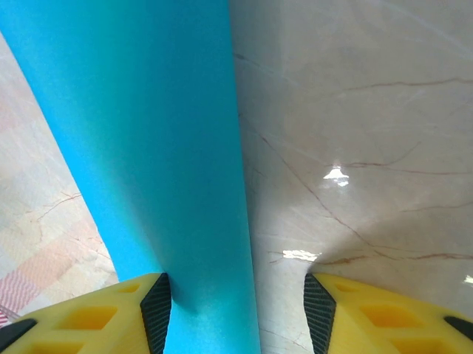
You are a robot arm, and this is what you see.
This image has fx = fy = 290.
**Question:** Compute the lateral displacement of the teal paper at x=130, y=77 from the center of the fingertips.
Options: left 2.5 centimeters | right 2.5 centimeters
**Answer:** left 2.5 centimeters

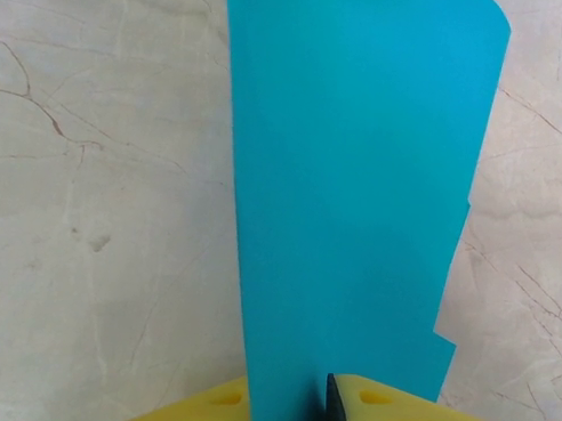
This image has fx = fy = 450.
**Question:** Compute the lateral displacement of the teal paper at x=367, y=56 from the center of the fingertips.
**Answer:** Right 1.8 centimeters

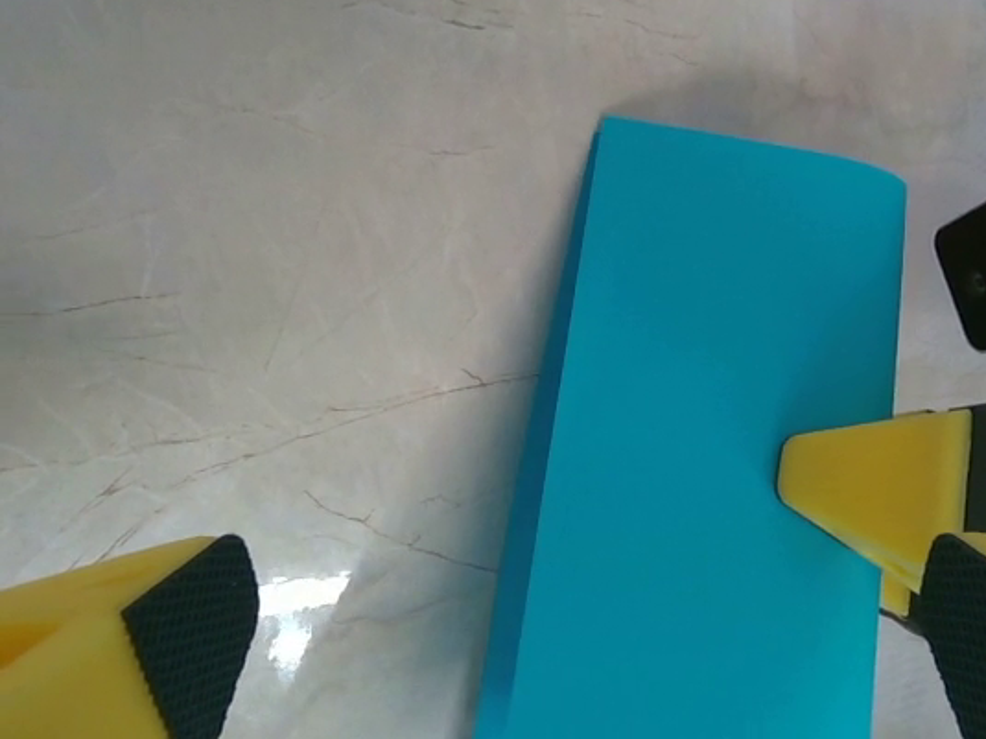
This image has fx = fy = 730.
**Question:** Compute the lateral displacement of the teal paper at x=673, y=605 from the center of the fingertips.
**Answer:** Right 2.0 centimeters

